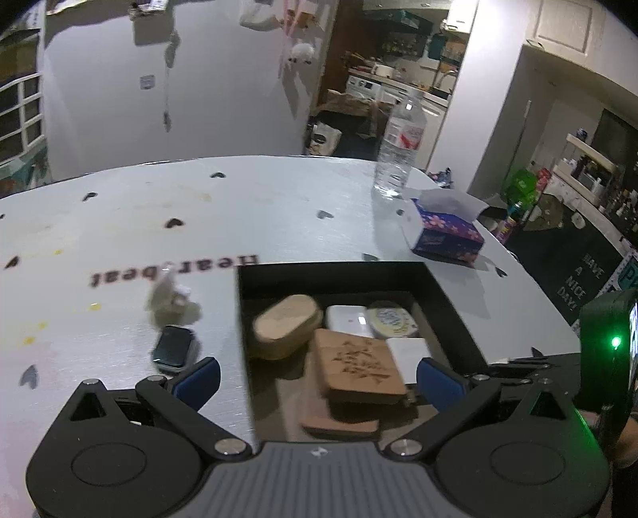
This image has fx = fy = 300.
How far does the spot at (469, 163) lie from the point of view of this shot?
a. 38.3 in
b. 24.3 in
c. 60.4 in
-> c
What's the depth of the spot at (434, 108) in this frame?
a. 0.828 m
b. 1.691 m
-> b
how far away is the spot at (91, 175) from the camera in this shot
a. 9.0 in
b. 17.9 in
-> b
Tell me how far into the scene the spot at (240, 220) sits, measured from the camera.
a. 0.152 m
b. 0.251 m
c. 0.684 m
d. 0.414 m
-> d
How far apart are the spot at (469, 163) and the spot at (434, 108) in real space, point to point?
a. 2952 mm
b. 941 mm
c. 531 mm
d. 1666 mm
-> c
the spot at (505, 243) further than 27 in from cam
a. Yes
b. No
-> a
